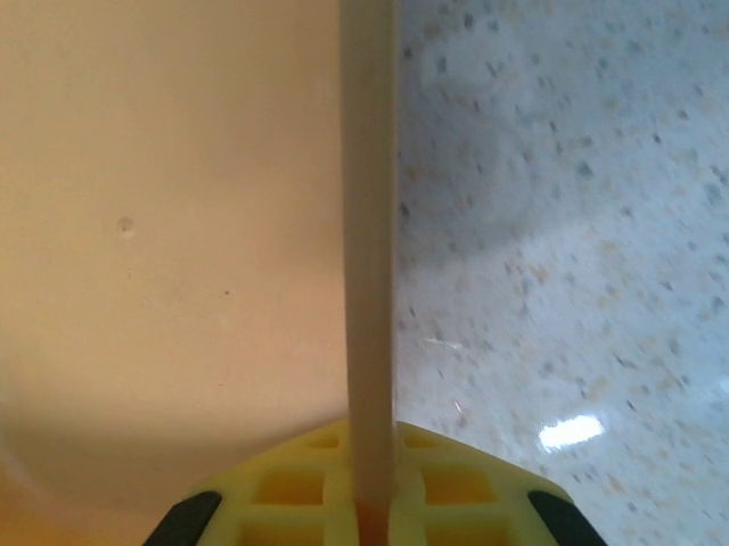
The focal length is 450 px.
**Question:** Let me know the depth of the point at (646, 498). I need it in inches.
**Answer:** 5.2 in.

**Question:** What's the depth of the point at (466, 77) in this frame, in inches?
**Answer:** 4.3 in.

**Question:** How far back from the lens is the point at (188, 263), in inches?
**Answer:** 4.9 in.

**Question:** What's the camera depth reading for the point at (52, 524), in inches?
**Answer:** 6.1 in.

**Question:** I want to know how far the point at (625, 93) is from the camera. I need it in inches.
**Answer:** 4.1 in.

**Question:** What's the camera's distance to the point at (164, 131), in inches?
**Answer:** 4.5 in.

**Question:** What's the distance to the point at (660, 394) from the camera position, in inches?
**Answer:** 4.8 in.

